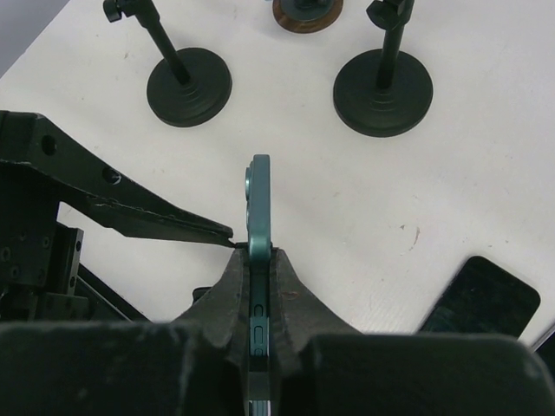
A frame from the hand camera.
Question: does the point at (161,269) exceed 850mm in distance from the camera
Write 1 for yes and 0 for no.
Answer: 0

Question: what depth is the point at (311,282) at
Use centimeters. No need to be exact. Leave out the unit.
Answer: 39

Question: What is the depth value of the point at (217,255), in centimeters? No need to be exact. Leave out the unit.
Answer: 42

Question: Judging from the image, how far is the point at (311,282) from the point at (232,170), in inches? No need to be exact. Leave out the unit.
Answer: 6

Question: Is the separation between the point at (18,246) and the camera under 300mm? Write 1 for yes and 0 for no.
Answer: 1

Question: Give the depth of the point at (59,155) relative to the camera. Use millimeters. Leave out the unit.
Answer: 144

